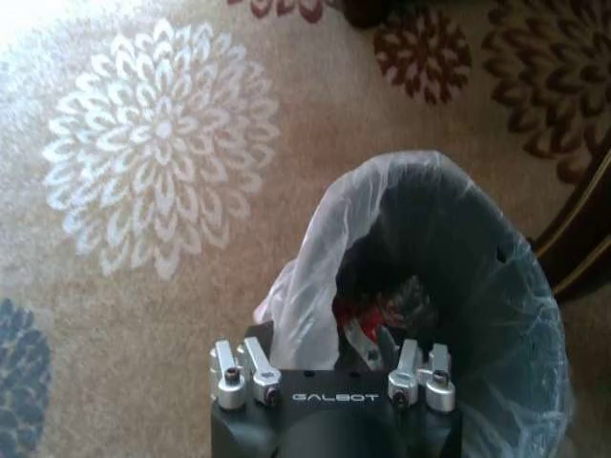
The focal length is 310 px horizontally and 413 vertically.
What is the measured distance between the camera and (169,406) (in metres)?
0.49

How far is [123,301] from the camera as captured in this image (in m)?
0.54

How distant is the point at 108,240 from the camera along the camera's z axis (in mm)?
578

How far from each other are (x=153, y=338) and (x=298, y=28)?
58.2 cm

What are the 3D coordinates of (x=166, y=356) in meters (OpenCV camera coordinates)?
(-0.241, 0.158, 0.515)

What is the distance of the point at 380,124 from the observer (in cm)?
61.4

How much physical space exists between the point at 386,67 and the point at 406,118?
0.380 ft

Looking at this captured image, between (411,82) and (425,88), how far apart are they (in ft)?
0.10

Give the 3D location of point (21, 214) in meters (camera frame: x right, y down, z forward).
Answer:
(-0.564, -0.024, 0.597)

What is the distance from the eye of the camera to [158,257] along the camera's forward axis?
0.57 m

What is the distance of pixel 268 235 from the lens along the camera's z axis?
0.57m

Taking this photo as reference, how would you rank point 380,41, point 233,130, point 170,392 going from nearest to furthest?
point 170,392
point 233,130
point 380,41

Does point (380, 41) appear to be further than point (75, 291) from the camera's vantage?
Yes

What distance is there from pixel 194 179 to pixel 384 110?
39.6cm

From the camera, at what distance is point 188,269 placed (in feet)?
1.86

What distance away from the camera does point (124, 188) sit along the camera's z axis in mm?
616

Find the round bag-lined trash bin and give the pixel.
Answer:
[496,316]

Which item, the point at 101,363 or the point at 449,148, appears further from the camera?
the point at 449,148
